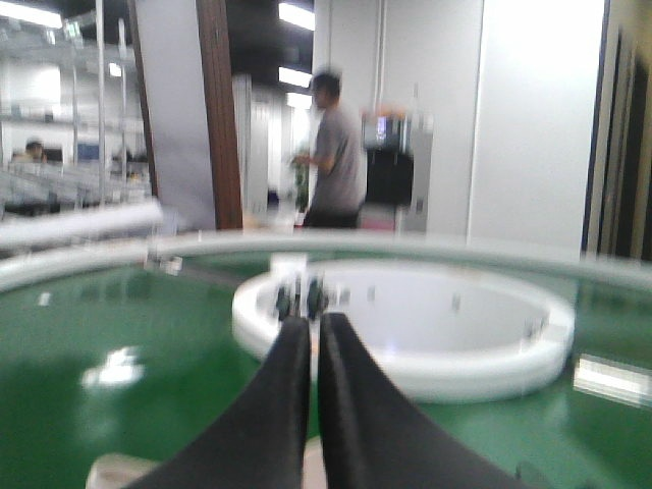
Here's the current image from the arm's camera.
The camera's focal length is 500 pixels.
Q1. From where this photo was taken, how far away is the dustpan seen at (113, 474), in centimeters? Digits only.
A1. 31.7

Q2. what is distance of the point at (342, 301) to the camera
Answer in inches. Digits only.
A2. 45.5

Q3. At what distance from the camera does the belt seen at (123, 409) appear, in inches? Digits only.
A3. 22.5

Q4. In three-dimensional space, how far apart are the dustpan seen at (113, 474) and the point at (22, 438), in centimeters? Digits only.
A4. 25.5

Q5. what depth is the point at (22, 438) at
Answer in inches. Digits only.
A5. 19.8

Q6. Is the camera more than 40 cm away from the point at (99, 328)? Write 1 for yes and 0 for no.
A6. 1

